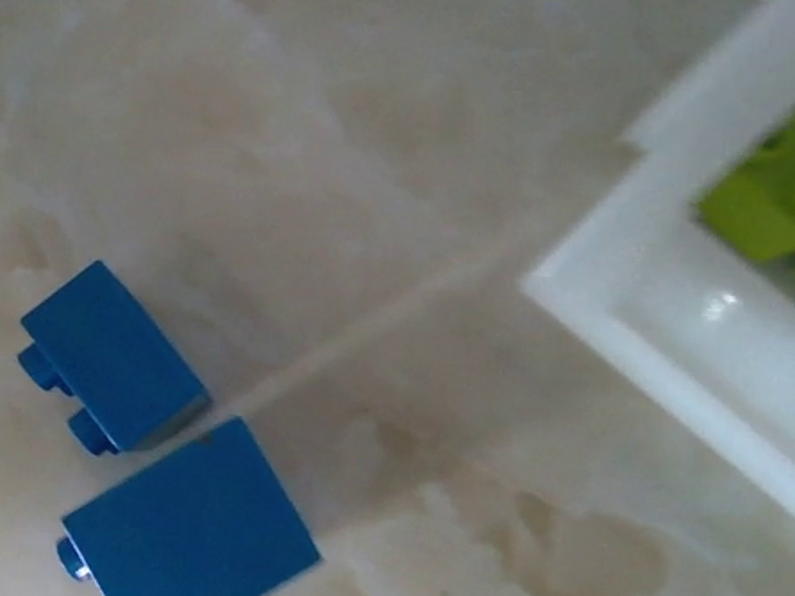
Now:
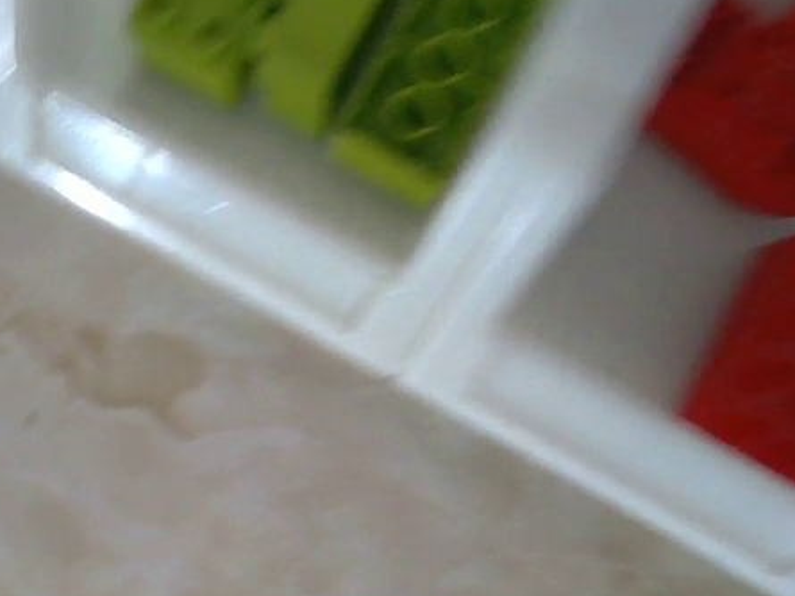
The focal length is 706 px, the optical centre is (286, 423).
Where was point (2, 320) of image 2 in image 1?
[428, 467]
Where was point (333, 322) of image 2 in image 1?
out of view
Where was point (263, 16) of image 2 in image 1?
out of view
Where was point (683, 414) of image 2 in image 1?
out of view
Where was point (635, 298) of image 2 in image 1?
out of view
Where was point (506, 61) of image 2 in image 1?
out of view
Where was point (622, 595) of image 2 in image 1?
out of view
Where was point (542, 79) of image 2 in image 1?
out of view
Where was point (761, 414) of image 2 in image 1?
out of view
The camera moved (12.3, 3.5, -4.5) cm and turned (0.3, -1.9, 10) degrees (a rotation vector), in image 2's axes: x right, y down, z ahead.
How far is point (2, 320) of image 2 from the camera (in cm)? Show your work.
Same point in image 1: (428, 467)
Lens distortion: small
Without the rotation = (428, 467) rotated by (-0.3, 1.9, -10) degrees = (458, 443)
Parallax in x = 458 - 2 = 456 px
Pixels from centre = 458 - 286 = 172 px
Depth = (focal length × move right - pixels from centre × move ahead) / parallax = (706 × 12.3 - 172 × (-4.5)) / 456 = (8683.8 - (-774)) / 456 = 9457.8 / 456 = 20.7 cm
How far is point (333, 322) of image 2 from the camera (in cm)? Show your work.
Same point in image 1: out of view, so can't triangulate
Estimated depth ≈ 17.1 cm
